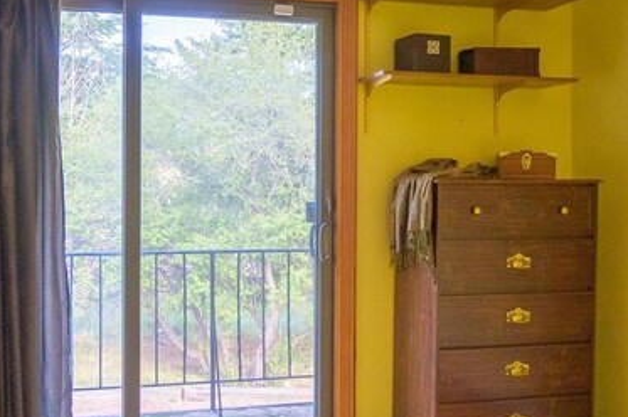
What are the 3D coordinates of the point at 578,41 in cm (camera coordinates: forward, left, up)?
(389, -119, 75)

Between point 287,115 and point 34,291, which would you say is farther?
point 287,115

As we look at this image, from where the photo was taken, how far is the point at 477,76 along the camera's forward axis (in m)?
3.53

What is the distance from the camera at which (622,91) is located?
3587 millimetres

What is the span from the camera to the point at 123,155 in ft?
11.2

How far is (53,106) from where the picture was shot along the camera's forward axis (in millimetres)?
3075

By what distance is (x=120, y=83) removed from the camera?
3.45 meters

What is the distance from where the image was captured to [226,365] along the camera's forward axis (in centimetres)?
372

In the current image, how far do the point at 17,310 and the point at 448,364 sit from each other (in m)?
1.58

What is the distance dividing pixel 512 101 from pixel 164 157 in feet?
5.09

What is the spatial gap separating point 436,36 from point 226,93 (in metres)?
0.89

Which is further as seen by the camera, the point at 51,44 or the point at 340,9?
the point at 340,9

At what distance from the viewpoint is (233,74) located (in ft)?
11.7

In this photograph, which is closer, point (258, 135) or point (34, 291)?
point (34, 291)

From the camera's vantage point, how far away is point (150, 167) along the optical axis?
11.4 ft

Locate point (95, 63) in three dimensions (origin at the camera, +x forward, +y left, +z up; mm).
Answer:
(3442, 861, 572)

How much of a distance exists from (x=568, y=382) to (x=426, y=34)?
1532 mm

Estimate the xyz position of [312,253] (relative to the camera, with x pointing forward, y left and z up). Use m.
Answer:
(3.65, 0.01, -0.19)

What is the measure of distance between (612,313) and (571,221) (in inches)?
21.5

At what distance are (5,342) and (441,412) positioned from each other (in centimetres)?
161

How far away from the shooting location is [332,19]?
3.65 meters
